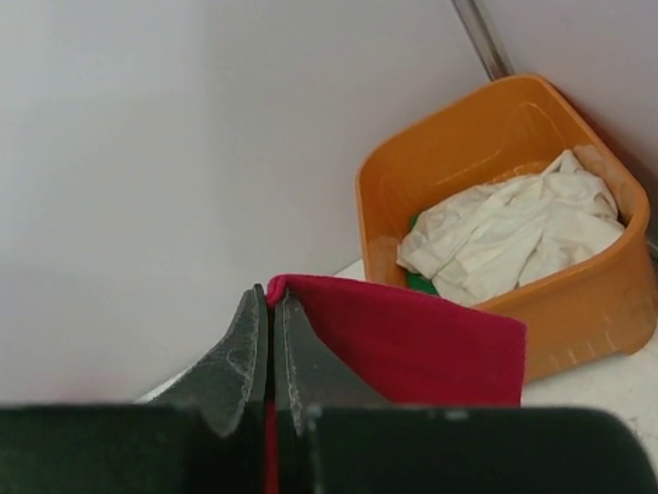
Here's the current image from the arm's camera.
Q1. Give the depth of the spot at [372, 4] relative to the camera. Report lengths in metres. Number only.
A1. 0.720

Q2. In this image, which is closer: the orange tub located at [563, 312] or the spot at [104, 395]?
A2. orange tub located at [563, 312]

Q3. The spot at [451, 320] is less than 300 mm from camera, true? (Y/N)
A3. Y

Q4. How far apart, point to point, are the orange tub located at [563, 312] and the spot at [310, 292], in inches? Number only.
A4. 17.0

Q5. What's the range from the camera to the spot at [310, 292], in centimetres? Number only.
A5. 15.2

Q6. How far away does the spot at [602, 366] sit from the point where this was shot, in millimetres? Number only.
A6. 596

